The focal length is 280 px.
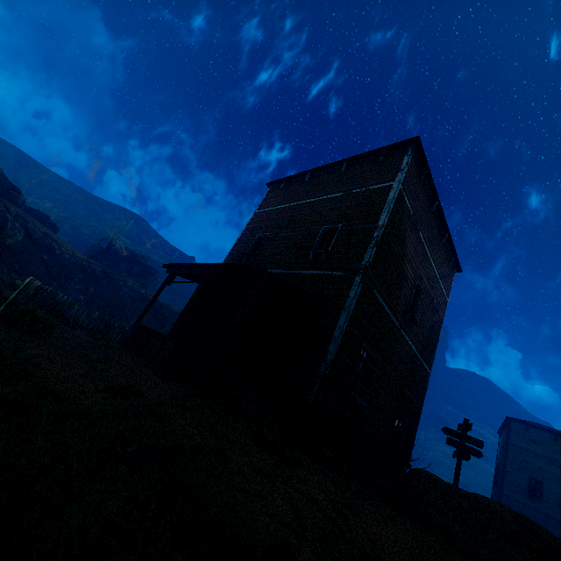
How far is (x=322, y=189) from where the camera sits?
504 inches

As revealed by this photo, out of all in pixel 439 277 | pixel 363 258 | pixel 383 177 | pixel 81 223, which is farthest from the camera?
pixel 81 223

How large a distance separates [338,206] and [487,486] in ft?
299

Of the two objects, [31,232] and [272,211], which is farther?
[31,232]

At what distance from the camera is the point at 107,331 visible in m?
14.0

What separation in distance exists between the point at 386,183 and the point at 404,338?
592 cm

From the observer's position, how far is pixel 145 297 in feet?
97.0

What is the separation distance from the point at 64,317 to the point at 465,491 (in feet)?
49.4

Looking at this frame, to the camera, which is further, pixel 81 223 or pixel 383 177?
pixel 81 223

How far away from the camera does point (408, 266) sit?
10.8 m

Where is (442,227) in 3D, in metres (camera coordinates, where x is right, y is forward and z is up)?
(7.76, 13.45, 2.54)

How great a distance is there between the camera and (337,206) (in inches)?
445

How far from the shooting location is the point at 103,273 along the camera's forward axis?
2825cm

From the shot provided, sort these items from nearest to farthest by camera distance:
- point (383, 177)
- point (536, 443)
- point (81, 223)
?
point (383, 177)
point (536, 443)
point (81, 223)

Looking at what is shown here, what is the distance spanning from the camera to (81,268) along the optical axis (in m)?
26.9

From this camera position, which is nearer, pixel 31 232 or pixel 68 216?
pixel 31 232

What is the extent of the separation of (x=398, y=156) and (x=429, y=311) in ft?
22.5

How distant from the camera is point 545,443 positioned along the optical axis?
2333cm

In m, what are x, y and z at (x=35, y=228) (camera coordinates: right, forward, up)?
(-23.01, 26.34, 4.90)

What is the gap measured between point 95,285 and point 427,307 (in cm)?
2724

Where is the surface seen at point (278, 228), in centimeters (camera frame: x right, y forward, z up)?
(-10, 1307, 243)

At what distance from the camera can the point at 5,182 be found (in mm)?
27312

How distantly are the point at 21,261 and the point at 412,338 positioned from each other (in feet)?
91.5
